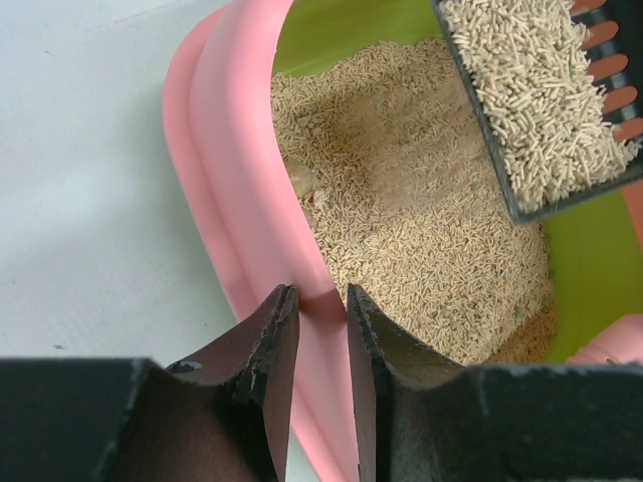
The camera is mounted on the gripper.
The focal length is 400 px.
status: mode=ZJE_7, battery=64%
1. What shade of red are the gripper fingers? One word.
Black
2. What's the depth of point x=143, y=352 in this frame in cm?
25.4
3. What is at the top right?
It is a dark slotted scoop holding pale pellets.
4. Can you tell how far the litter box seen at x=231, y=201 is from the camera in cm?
15.5
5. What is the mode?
The mode is ZJE_7.
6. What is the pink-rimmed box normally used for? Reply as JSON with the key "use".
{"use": "holding litter for a pet to use as a toilet"}
